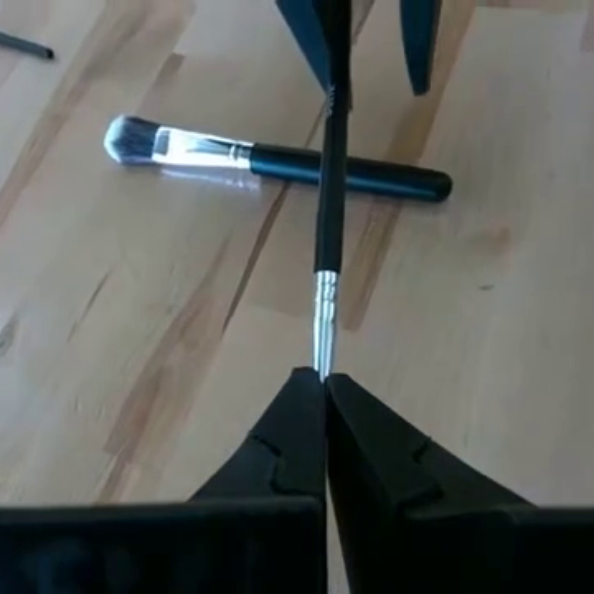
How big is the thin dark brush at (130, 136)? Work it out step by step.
True size ≈ 1.9 cm
Endpoints: (126, 163), (134, 118)
Size in pixels = √((134 - 126)² + (163 - 118)²) = 46 px
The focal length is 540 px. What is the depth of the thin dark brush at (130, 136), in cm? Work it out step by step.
Depth = focal length · true size / size in pixels = 540 · 1.9 / 46 = 22.3 cm
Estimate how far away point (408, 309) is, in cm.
16.9
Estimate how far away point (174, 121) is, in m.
0.231
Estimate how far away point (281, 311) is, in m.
0.179
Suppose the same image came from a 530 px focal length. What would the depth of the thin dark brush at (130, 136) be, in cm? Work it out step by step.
Depth = focal length · true size / size in pixels = 530 · 1.9 / 46 = 21.9 cm
